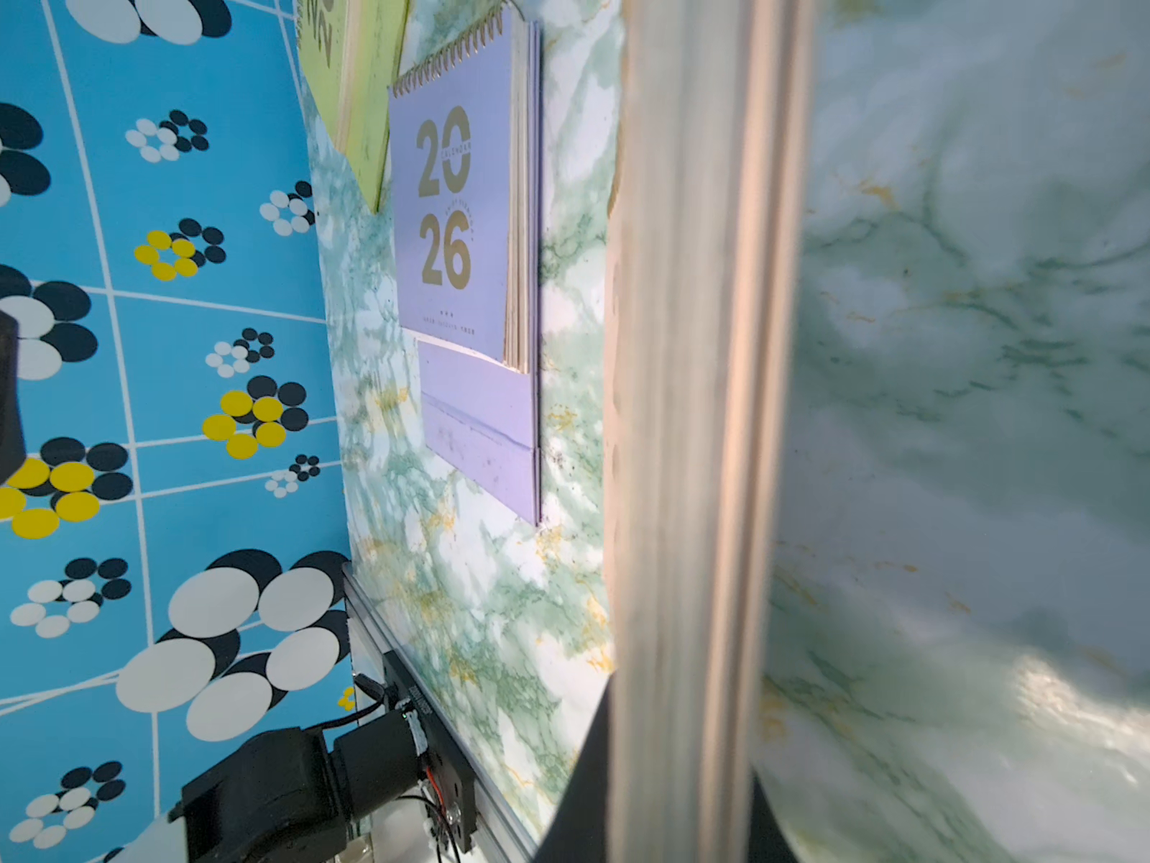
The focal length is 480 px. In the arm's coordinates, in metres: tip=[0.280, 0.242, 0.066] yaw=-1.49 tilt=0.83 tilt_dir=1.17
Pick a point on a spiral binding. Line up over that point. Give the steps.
Spiral binding: pixel (456, 49)
Spot straight below the gripper: (797, 594)
Error right in the image ≈ -0.175 m
Error up in the image ≈ 0.197 m
Image right, in the arm's axes = (cos(yaw), sin(yaw)) = (cos(-1.49), sin(-1.49)) = (0.081, -0.997)
Image up, in the arm's axes = (-sin(yaw), cos(yaw)) = (0.997, 0.081)
Move = error right * image right + error up * image up = -0.175 * (0.081, -0.997) + 0.197 * (0.997, 0.081) = (0.182, 0.190) m
New position = tip + move = (0.280, 0.242) + (0.182, 0.190) = (0.462, 0.432) m
Distance to move = sqrt(0.182^2 + 0.190^2) = 0.263 m
Lined up to begin with (within 0.02 m)? 0.263 >= 0.02, so no
